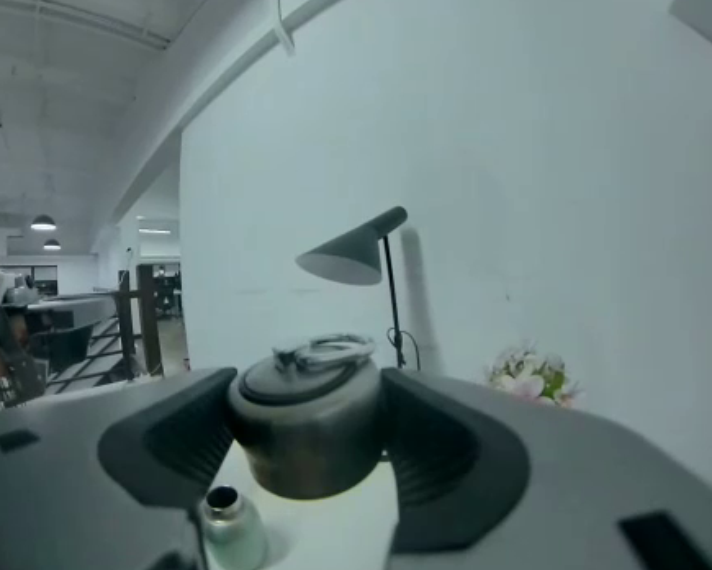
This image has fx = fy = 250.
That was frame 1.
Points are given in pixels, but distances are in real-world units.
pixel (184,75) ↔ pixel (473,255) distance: 89.3 inches
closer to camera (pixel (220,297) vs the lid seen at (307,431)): the lid seen at (307,431)
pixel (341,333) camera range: 29.0 inches
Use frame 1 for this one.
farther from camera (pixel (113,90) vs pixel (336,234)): pixel (113,90)
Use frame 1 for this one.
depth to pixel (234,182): 37.5 inches
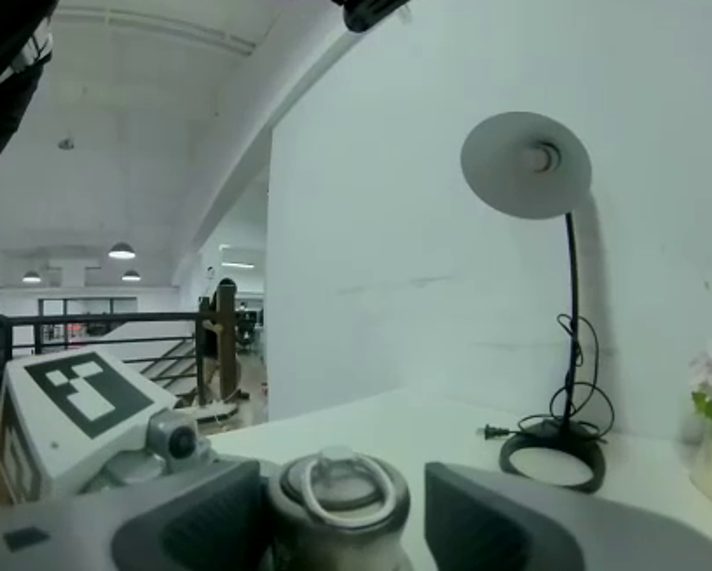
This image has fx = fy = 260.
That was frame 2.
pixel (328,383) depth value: 36.1 inches
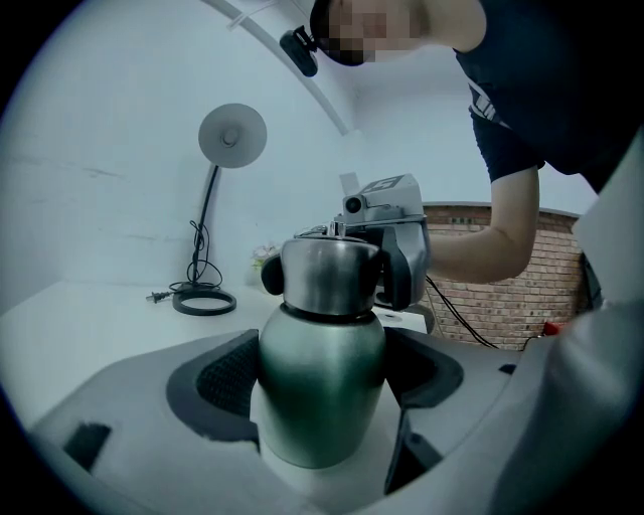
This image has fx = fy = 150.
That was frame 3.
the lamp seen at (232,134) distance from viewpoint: 10.1 inches
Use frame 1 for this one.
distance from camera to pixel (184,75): 46.6 inches
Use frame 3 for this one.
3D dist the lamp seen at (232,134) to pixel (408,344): 17.6 inches
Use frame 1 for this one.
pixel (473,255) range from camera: 21.8 inches
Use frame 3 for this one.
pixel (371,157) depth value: 48.8 inches
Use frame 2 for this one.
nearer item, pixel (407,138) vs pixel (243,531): pixel (243,531)
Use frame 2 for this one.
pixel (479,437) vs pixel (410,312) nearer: pixel (479,437)
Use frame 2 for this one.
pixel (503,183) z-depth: 12.0 inches
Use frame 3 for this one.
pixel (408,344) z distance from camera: 2.9 inches
